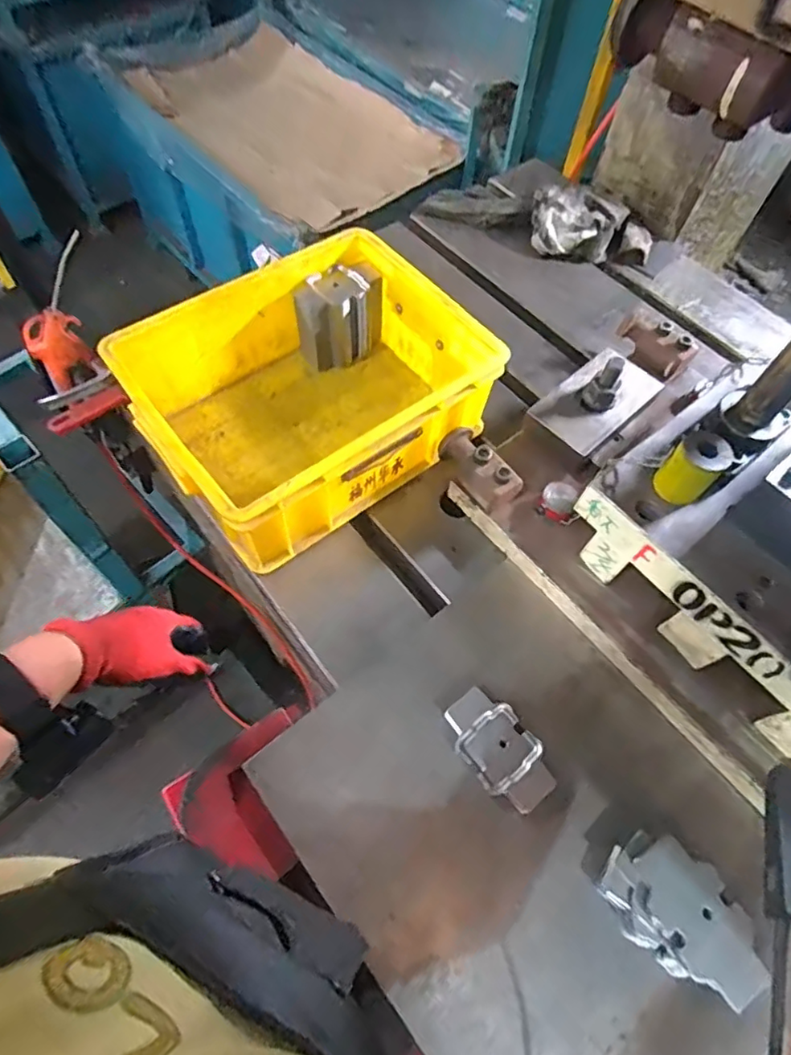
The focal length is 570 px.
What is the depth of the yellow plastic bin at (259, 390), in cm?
61.0
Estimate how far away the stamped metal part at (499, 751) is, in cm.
49.3
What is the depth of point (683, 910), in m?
0.41
